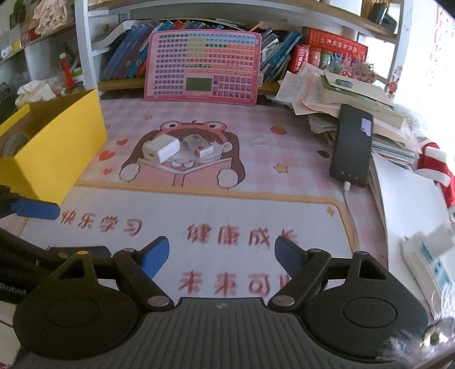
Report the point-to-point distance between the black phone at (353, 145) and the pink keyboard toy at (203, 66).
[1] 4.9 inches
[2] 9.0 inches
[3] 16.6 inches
3
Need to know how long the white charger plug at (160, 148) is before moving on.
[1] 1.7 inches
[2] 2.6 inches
2
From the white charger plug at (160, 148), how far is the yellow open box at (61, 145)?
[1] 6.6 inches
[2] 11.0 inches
1
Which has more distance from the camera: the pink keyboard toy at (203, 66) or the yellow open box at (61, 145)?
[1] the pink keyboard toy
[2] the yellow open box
1
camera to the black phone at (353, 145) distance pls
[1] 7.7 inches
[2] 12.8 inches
2
